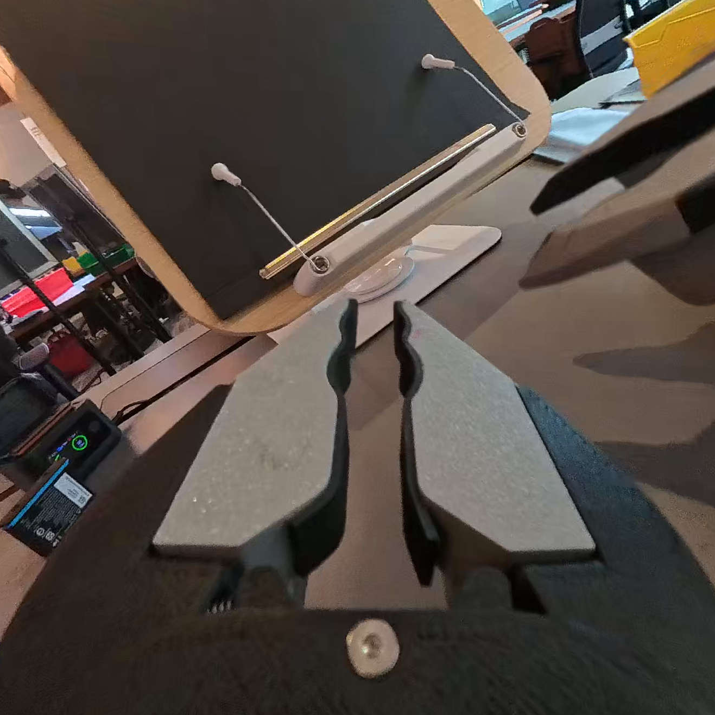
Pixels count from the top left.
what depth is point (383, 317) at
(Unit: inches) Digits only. 14.6
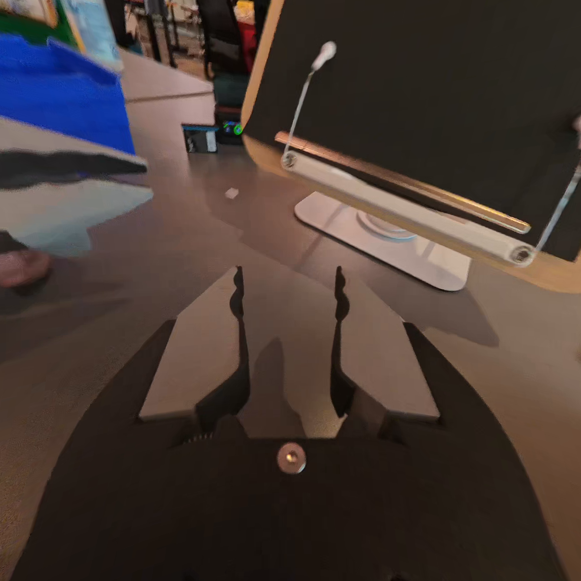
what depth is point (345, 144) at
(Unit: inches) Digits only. 8.3
